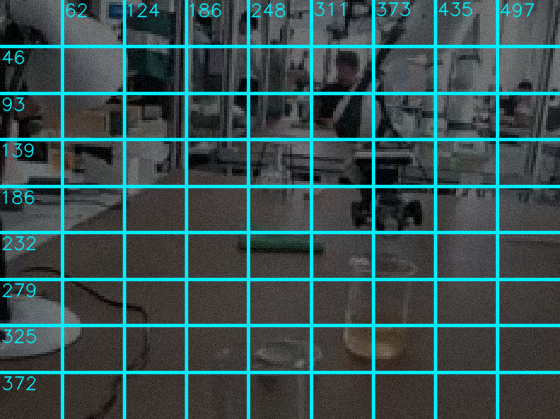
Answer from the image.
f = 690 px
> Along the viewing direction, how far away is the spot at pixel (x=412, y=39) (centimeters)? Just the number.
133.1
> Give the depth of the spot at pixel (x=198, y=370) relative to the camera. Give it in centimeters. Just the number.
67.4
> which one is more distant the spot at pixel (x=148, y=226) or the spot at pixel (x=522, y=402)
spot at pixel (x=148, y=226)
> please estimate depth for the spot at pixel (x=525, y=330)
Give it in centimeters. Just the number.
85.9
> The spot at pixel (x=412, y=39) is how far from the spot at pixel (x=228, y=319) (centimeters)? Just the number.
75.1
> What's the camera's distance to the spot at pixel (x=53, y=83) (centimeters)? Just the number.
73.0
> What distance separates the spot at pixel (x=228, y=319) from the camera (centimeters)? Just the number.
82.5
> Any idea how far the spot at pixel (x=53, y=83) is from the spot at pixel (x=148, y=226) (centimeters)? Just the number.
57.8
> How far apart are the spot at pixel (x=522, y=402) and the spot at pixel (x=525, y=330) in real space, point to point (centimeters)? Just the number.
23.1
